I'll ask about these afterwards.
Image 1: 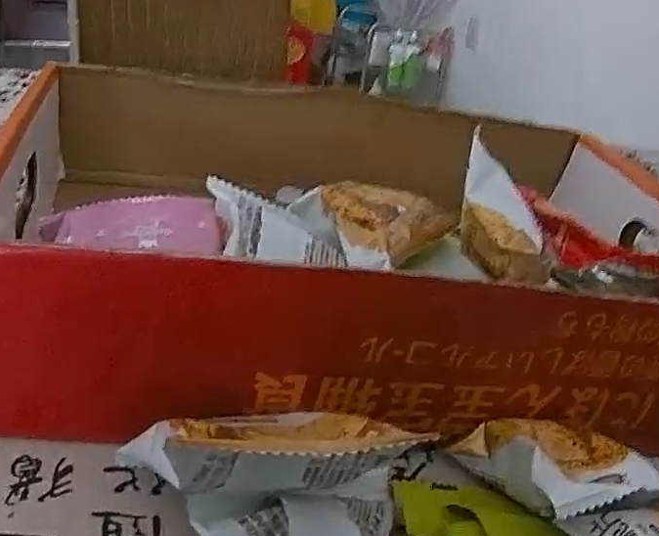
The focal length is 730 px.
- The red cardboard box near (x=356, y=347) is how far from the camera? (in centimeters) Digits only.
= 20.8
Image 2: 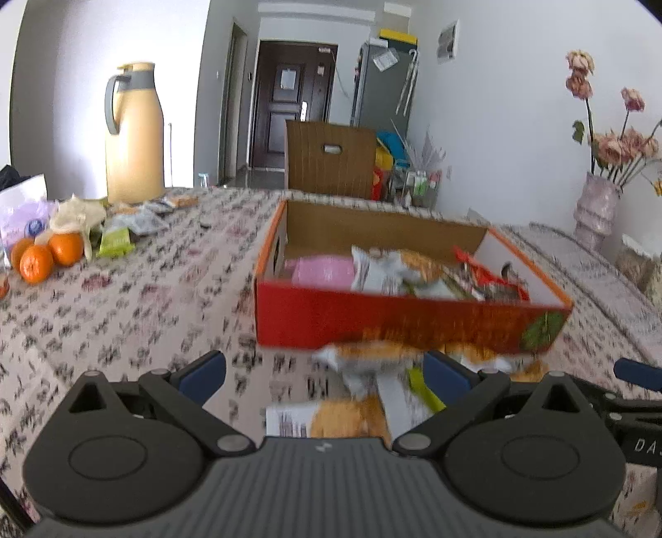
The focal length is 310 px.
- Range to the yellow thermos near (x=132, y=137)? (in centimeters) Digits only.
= 47.7
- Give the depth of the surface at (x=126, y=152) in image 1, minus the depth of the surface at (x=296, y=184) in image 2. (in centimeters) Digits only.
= -77.4
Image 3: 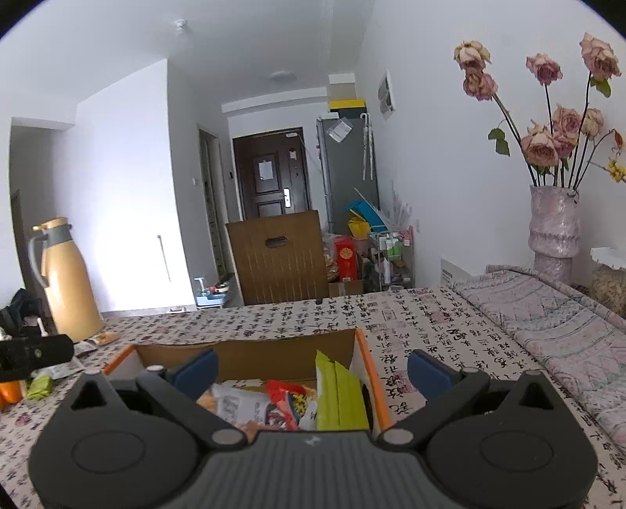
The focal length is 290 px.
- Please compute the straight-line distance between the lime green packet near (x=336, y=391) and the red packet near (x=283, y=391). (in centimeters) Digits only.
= 5.6
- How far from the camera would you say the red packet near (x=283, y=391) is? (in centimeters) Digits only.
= 26.6
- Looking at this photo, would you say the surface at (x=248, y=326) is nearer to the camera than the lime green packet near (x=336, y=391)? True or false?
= false
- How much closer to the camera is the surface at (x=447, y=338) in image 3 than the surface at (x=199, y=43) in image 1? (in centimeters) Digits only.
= 74.4
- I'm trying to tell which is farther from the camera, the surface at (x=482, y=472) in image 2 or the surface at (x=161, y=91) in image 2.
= surface at (x=161, y=91) in image 2
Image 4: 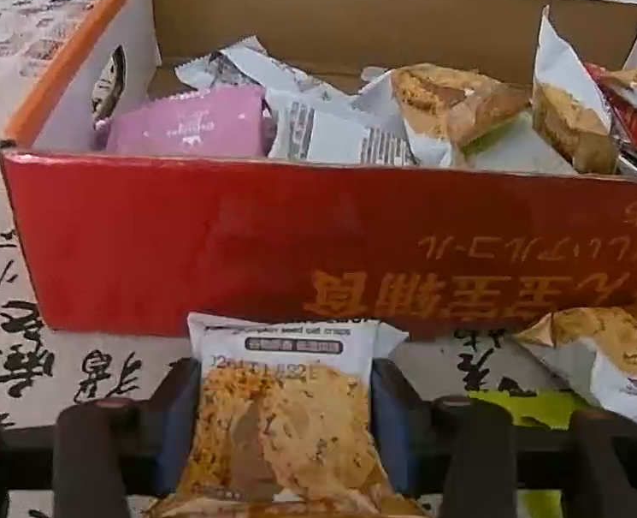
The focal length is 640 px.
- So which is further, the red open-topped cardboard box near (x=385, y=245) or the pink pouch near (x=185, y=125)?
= pink pouch
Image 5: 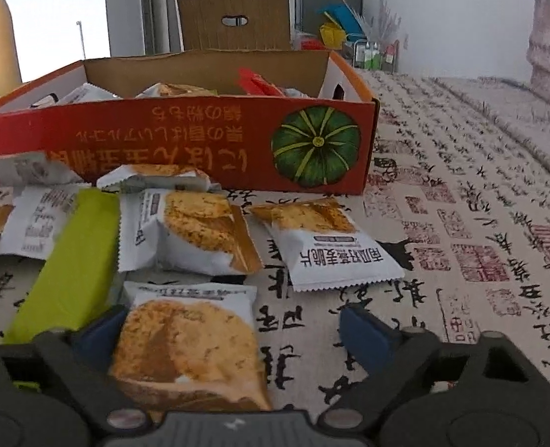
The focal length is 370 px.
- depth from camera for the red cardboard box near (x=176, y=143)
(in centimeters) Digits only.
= 23.4
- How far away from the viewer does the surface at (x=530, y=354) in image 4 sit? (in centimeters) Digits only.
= 20.7
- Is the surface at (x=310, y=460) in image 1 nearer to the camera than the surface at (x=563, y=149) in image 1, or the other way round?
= surface at (x=310, y=460) in image 1
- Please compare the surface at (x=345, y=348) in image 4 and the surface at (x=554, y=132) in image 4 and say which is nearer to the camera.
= surface at (x=345, y=348) in image 4
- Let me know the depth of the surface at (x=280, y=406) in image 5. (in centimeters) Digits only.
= 12.7
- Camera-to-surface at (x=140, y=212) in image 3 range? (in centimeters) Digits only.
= 245.6
